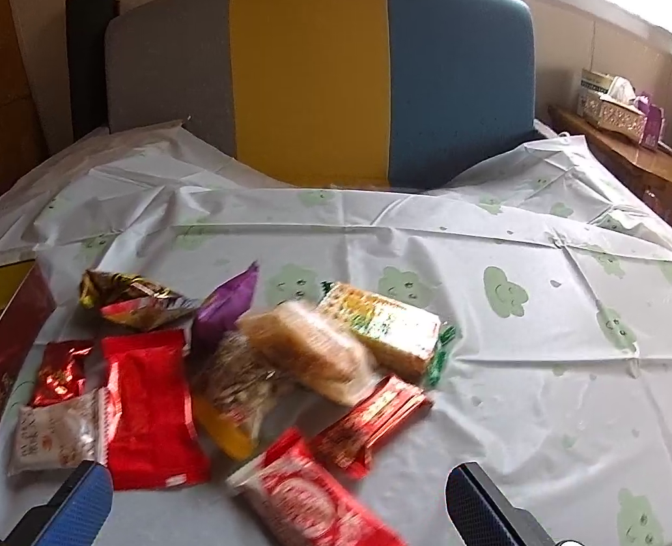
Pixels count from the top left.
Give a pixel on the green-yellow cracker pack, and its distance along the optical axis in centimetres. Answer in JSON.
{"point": [379, 318], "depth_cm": 28.2}
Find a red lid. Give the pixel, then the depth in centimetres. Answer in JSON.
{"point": null, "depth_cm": null}
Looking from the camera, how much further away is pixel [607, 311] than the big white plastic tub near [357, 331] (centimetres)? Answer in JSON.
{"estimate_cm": null}
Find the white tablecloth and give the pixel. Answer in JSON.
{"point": [542, 413]}
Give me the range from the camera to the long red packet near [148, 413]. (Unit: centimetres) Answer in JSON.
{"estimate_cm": 20.8}
